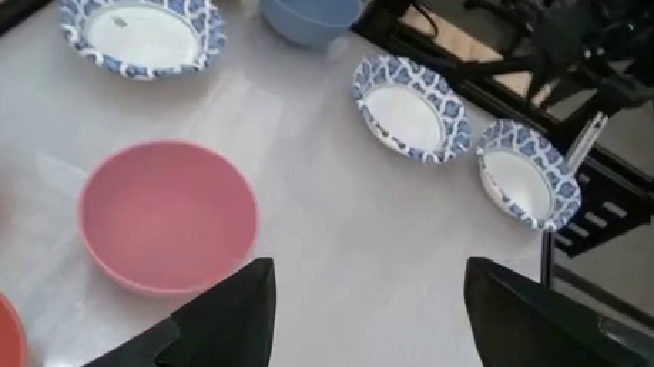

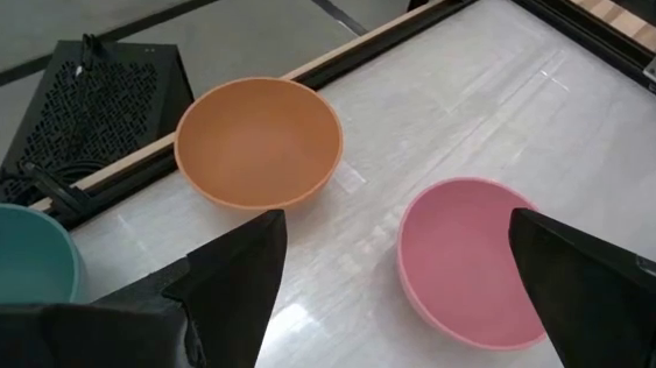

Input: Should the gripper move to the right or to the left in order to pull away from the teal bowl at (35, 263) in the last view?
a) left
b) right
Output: b) right
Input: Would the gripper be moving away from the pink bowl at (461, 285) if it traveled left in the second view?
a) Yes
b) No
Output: a) Yes
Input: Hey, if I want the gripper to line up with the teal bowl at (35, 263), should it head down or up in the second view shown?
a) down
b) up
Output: a) down
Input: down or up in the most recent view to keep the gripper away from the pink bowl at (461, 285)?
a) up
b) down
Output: a) up
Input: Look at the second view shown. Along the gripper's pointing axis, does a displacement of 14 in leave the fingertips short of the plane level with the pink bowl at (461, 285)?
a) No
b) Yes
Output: a) No
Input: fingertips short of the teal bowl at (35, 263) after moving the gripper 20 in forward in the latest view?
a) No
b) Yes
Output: a) No
